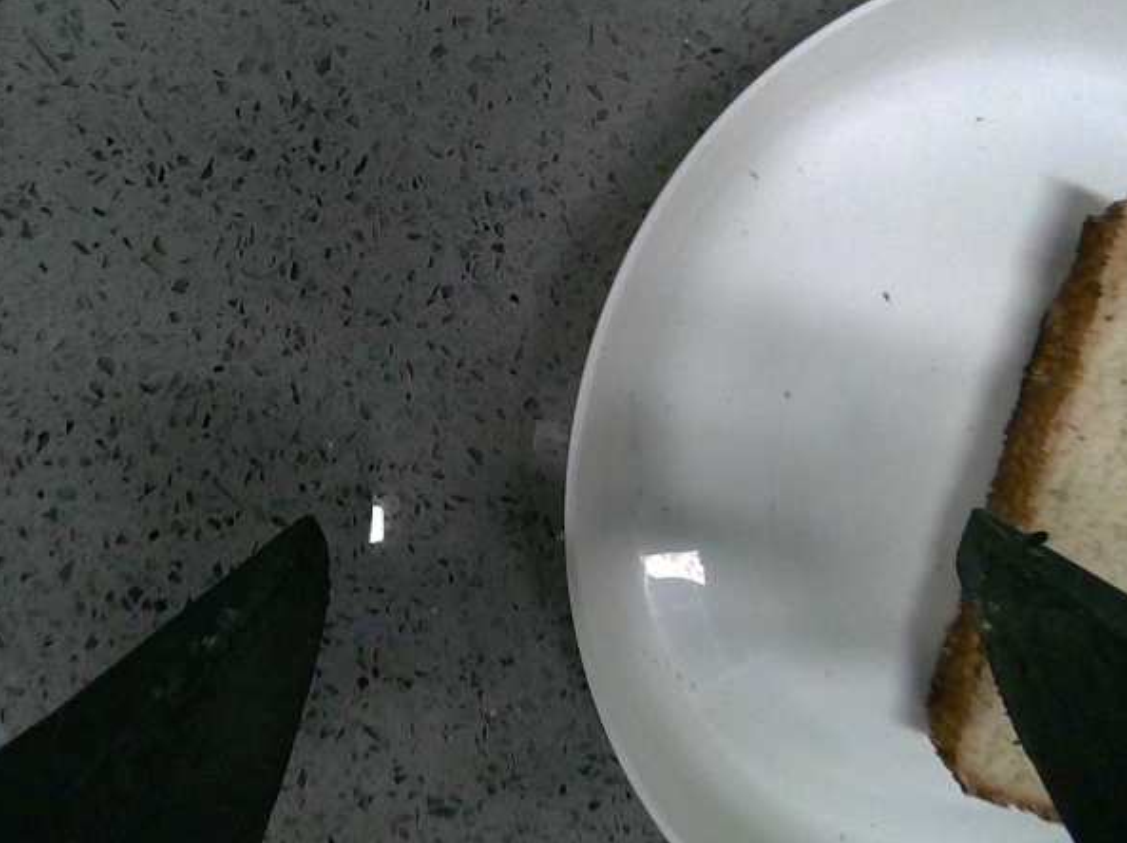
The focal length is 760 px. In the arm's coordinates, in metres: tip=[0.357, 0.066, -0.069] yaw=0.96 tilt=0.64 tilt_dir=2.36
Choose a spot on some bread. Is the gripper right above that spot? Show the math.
Bread: pixel (1088, 456)
Going straight down, the gripper lands at: (610, 528)
Offset right in the picture ≈ 0.081 m
Offset up in the picture ≈ 0.014 m
Picture right, in the arm's axes = (cos(yaw), sin(yaw)) = (cos(0.96), sin(0.96)) = (0.574, 0.819)
Picture up, in the arm's axes = (-sin(yaw), cos(yaw)) = (-0.819, 0.574)
Move = offset right · picture right + offset up · picture up = 0.081 · (0.574, 0.819) + 0.014 · (-0.819, 0.574) = (0.035, 0.074) m
Goal = tip + move = (0.357, 0.066) + (0.035, 0.074) = (0.392, 0.140) m
Distance to move = √(0.035² + 0.074²) = 0.082 m
Lined up (within 0.02 m)? 0.082 ≥ 0.02, so no
